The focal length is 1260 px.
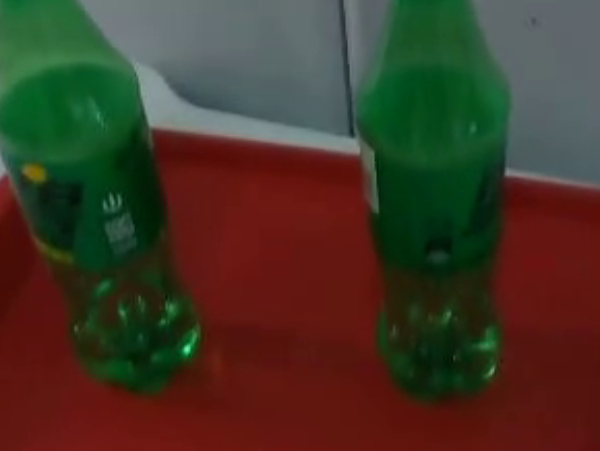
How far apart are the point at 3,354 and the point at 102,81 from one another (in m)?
0.20

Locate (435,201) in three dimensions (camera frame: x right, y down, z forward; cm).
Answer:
(5.4, -1.0, 49.9)

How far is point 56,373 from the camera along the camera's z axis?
2.071 ft

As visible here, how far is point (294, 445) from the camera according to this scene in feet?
1.93

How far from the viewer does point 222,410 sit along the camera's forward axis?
60.6 cm

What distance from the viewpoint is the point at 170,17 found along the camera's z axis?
0.77 metres

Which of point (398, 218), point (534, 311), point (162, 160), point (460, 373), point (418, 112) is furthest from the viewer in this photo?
point (162, 160)

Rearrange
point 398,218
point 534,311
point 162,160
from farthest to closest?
point 162,160 → point 534,311 → point 398,218

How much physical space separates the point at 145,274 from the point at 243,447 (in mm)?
95

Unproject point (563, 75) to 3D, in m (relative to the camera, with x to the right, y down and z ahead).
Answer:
(0.143, -0.081, 0.684)

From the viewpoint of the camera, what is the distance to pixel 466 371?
0.58 m

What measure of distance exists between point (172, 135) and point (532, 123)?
0.21 meters

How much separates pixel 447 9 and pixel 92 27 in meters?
0.14

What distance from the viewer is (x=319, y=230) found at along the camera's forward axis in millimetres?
687

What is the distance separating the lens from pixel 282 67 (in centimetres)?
76.2

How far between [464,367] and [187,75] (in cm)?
30.6

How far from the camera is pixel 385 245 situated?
53.3 centimetres

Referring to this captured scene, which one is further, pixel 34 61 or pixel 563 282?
pixel 563 282

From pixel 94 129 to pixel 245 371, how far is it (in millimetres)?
170

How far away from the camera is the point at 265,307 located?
0.65 meters

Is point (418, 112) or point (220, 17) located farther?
point (220, 17)

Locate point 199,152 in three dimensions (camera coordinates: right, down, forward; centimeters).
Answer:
(-5.7, -4.2, 73.0)

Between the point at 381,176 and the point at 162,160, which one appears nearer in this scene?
the point at 381,176
